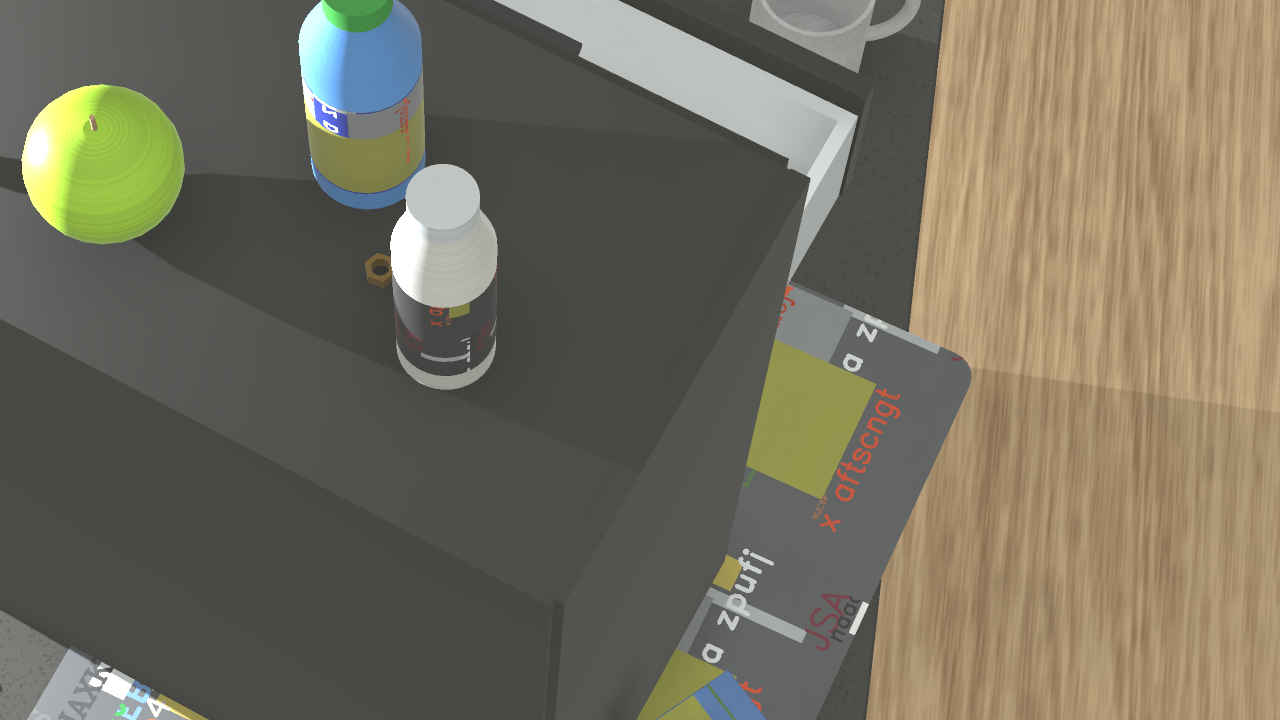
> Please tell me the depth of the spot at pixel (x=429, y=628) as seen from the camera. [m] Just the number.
1.35
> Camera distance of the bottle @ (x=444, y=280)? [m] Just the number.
1.18
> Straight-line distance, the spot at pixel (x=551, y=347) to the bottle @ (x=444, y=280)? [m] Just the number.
0.12
